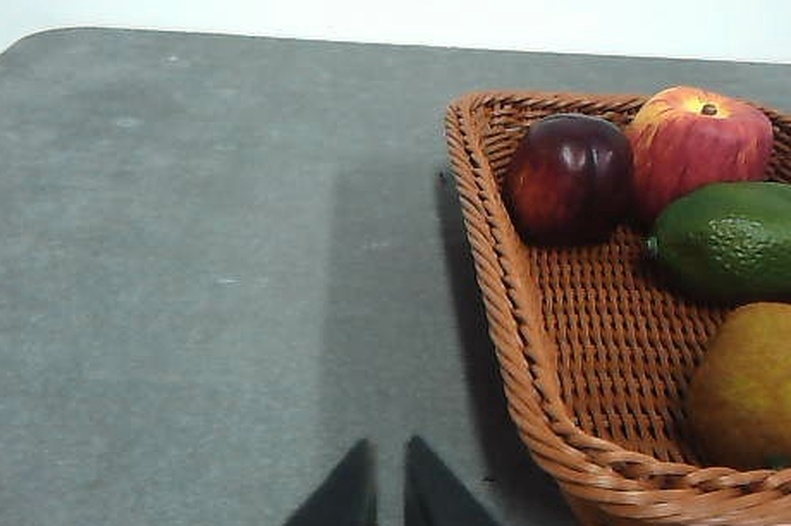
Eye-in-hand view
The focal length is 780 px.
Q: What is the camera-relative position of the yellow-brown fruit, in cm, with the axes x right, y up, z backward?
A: 12.4, -3.5, -24.8
